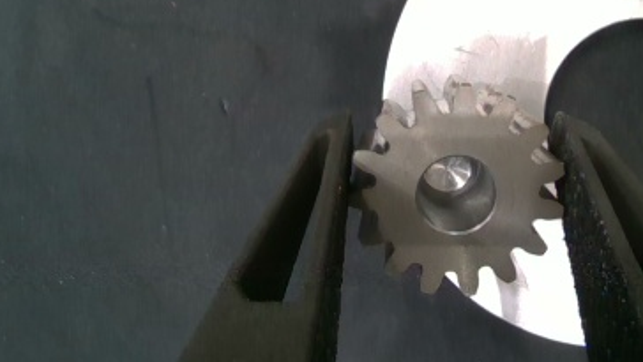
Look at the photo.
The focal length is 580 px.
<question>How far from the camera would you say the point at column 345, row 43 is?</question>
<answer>157 mm</answer>
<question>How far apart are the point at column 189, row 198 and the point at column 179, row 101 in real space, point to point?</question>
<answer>28 mm</answer>
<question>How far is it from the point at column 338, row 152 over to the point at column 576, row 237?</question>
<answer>47 mm</answer>
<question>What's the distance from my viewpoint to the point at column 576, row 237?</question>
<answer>101 mm</answer>
